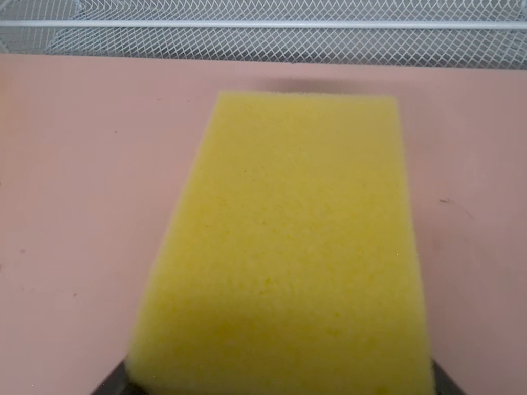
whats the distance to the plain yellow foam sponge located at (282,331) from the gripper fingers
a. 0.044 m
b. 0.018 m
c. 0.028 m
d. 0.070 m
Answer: c. 0.028 m
